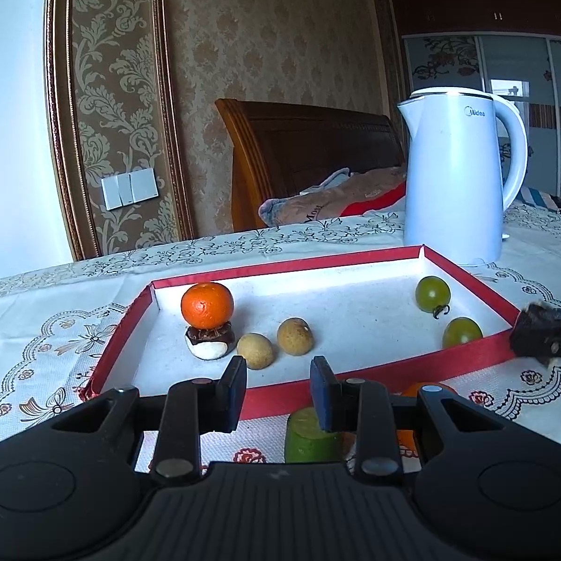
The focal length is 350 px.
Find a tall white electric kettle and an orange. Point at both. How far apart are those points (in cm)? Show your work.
Tall white electric kettle: at (456, 196), depth ≈ 39.8 cm
Orange: at (207, 305), depth ≈ 26.9 cm
Gap across the image ≈ 31.2 cm
Depth gap = 39.8 - 26.9 = 12.9 cm
Straight-line distance = sqrt(gap across the image^2 + depth gap^2) = sqrt(31.2^2 + 12.9^2) = 33.8 cm
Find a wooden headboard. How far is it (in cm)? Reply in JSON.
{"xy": [287, 147], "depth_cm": 139.2}
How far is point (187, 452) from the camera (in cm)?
6.5
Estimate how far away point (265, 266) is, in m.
0.38
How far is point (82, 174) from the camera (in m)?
0.79
